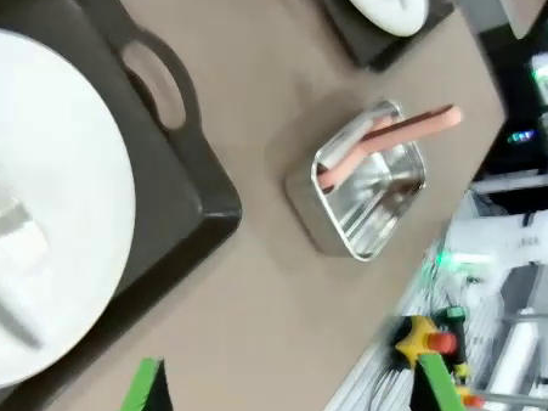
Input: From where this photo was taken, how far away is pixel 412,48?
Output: Somewhere near 64 cm.
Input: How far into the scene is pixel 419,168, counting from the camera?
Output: Approximately 53 cm.
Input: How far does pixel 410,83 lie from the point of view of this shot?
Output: About 64 cm.
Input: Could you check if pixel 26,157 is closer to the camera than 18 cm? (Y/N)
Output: N
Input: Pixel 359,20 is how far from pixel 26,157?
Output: I get 47 cm.
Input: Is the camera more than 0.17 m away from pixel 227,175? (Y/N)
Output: Y
